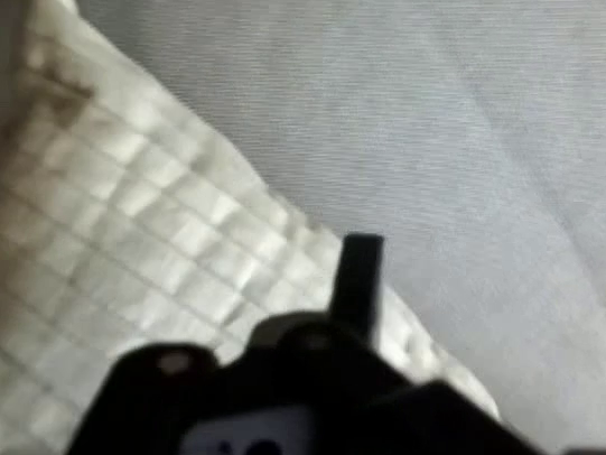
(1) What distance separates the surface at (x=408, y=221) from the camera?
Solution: around 36.7 centimetres
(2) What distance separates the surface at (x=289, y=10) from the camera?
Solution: around 33.9 centimetres
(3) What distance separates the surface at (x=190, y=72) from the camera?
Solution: around 34.1 centimetres
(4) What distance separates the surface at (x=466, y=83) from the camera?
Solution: around 35.6 centimetres
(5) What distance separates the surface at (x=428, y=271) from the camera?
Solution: around 37.4 centimetres
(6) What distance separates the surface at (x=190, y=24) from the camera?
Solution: around 33.7 centimetres
